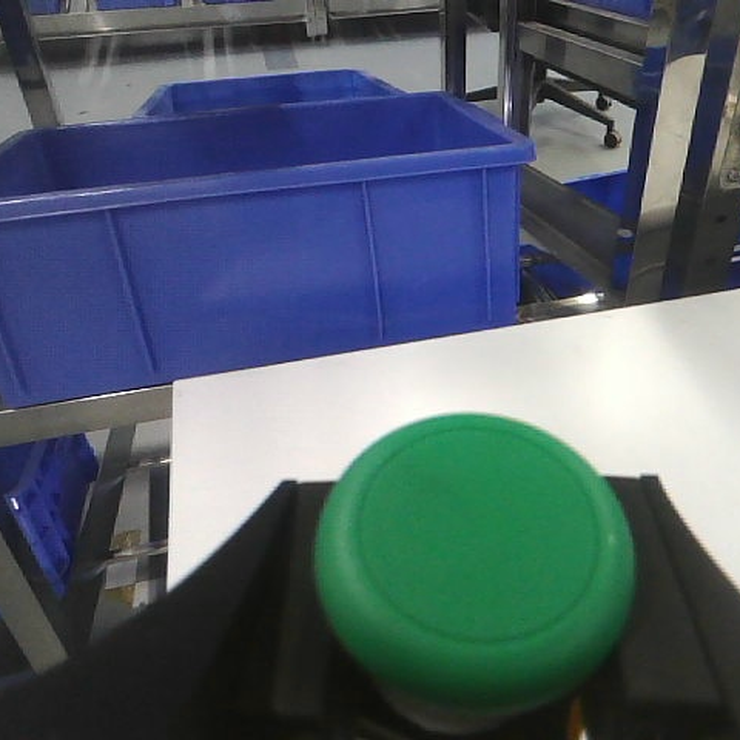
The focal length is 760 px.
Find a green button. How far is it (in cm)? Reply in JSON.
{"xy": [475, 551], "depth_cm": 8.6}
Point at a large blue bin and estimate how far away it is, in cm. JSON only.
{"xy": [204, 96], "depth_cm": 123.2}
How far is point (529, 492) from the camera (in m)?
0.094
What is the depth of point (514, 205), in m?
0.651
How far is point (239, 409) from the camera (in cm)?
54.2
